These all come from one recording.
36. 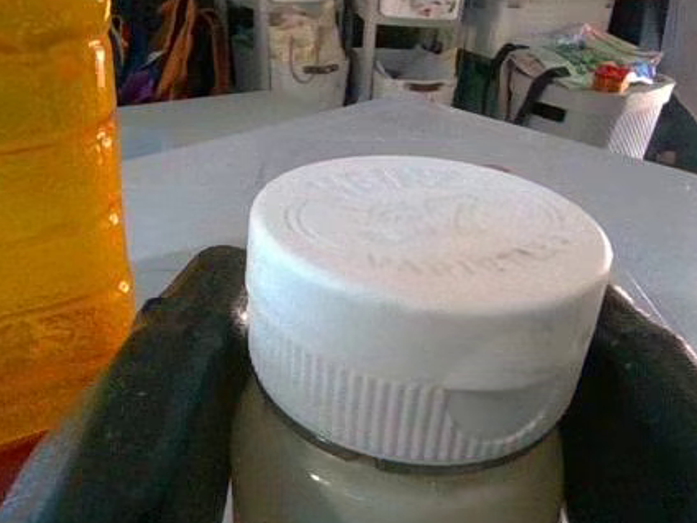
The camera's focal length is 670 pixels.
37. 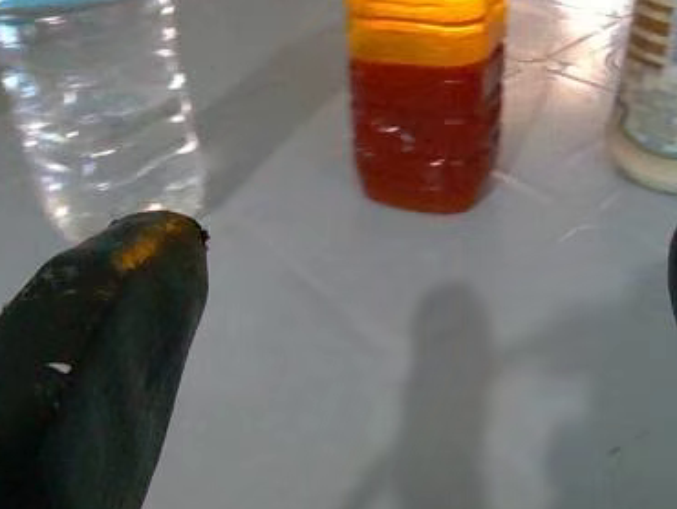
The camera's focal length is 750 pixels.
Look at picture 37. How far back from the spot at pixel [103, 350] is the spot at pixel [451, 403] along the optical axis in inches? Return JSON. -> {"estimate_in": 5.4}
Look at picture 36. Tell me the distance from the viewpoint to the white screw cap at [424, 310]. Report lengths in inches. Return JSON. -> {"estimate_in": 2.2}
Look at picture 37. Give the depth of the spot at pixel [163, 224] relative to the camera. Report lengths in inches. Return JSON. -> {"estimate_in": 3.8}
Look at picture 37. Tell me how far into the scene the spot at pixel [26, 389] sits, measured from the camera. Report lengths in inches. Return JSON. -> {"estimate_in": 2.5}
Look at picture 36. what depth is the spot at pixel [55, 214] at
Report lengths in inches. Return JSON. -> {"estimate_in": 4.8}
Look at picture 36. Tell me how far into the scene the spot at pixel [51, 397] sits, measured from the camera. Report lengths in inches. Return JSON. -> {"estimate_in": 5.4}
